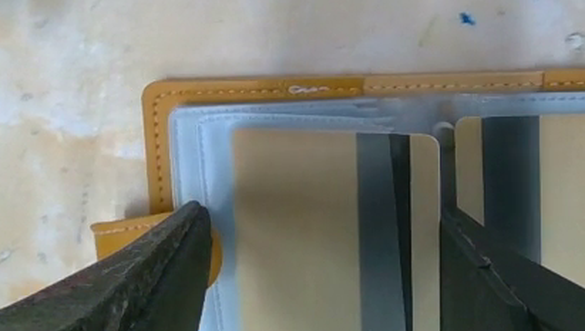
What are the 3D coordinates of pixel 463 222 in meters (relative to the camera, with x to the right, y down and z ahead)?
(0.036, 0.012, 0.126)

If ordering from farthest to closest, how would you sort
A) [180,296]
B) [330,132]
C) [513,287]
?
[330,132], [180,296], [513,287]

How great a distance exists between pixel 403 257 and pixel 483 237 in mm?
28

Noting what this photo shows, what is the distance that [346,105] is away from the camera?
0.153 meters

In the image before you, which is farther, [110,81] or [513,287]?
[110,81]

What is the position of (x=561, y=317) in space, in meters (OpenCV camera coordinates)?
(0.035, 0.020, 0.079)

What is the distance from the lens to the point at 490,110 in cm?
14.0

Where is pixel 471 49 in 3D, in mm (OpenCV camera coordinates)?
(44, -28, 145)

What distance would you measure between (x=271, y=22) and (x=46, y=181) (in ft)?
0.267

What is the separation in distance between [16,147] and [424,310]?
123 millimetres

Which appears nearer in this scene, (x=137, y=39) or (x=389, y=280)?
(x=389, y=280)

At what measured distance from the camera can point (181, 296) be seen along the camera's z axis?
123 mm

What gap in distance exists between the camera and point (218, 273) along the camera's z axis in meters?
0.162

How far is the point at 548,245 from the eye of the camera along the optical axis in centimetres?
13.8

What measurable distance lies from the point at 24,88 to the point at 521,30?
135 millimetres

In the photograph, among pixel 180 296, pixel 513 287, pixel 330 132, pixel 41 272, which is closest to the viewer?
pixel 513 287

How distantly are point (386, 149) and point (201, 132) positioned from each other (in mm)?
51

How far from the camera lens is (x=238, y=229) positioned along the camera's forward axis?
0.157 metres

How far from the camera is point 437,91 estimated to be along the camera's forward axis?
148 millimetres

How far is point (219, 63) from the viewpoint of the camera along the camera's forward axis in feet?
0.530

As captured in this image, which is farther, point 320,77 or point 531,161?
point 320,77

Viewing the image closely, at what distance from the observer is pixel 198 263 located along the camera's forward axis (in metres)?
0.139

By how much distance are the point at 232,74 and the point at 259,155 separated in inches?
0.98
